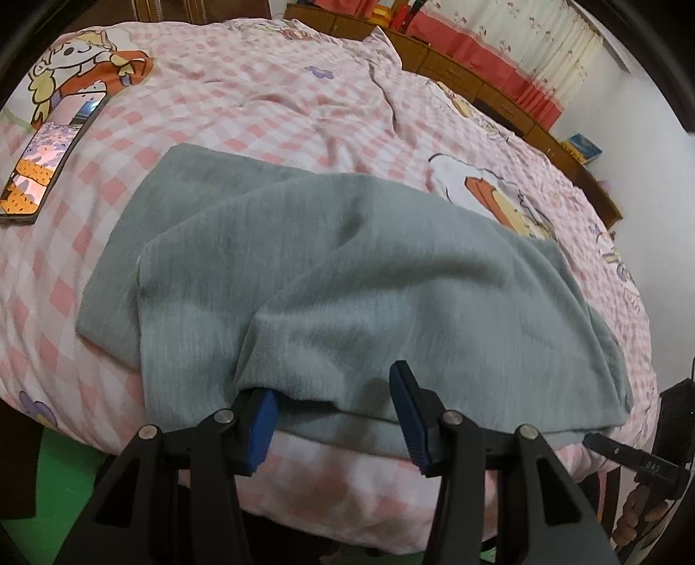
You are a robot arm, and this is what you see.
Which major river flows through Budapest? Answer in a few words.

The Danube

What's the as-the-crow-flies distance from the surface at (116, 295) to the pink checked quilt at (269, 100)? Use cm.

~28.2 cm

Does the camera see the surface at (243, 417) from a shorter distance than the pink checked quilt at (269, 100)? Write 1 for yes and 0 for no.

1

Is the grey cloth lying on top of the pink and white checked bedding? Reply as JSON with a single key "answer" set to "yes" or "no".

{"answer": "yes"}

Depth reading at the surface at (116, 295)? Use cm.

~9.8 cm

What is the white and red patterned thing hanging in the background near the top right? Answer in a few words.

A curtain

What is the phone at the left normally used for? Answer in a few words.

Making calls and sending messages

